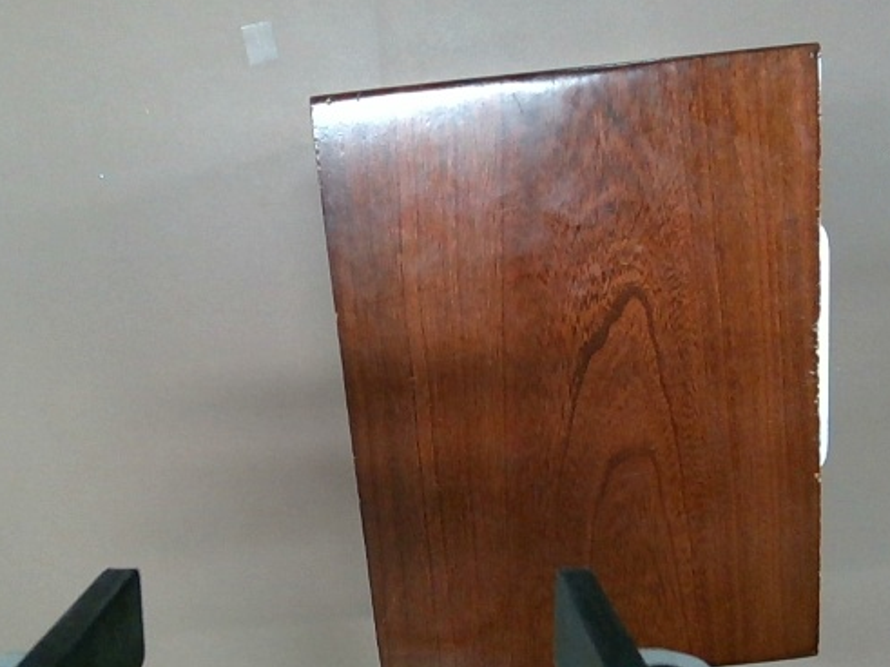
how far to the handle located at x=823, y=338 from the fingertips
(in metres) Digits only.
0.322
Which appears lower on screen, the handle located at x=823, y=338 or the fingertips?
the fingertips
